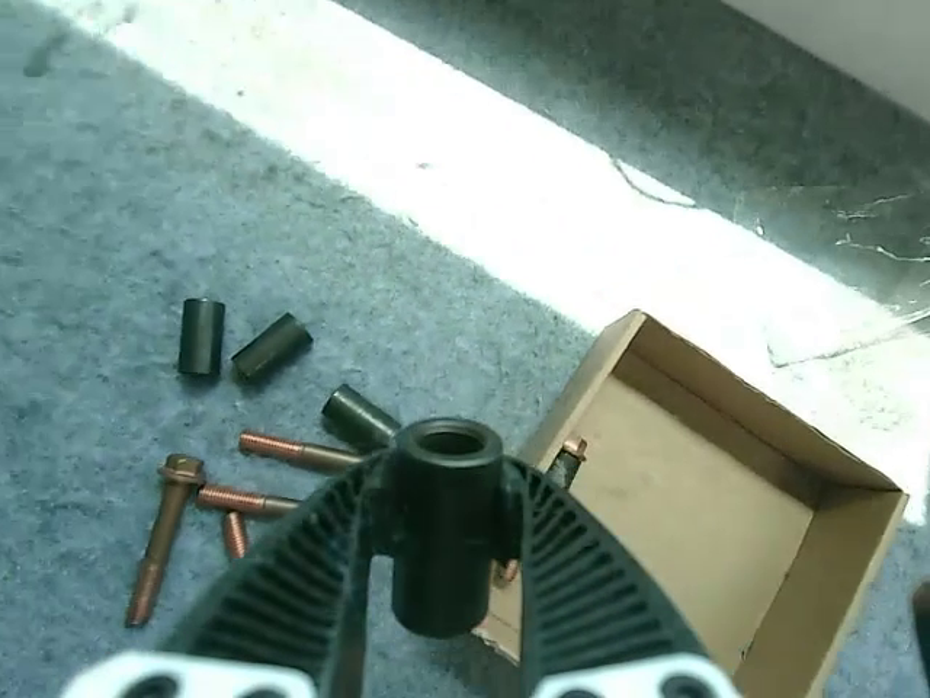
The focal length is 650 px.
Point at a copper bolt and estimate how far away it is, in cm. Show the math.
Pixel: (182, 471)
Edge pixels: (148, 618), (185, 455)
Apparent size = sqrt((185 - 148)**2 + (618 - 455)**2) = 167 px
Actual size ~ 7.2 cm
Depth = focal length * actual size / apparent size = 650 * 7.2 / 167 = 28.0 cm
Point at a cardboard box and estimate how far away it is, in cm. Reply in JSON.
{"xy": [753, 516], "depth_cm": 33.0}
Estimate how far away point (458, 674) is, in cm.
30.2
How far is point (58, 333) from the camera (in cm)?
30.0
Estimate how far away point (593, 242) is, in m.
0.343
